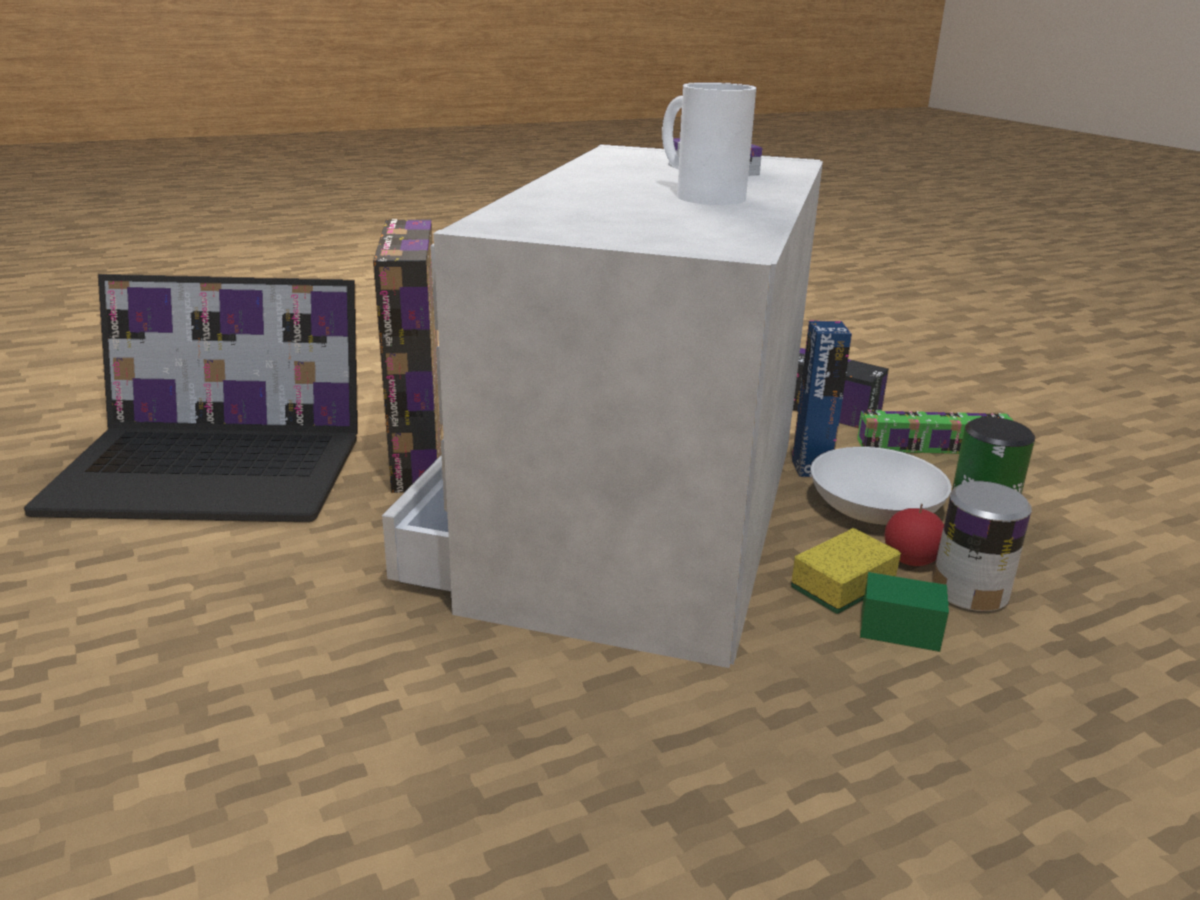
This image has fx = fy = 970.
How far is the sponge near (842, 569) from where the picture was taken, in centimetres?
95

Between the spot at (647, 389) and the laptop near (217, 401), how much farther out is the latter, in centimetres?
48

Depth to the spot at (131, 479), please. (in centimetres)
113

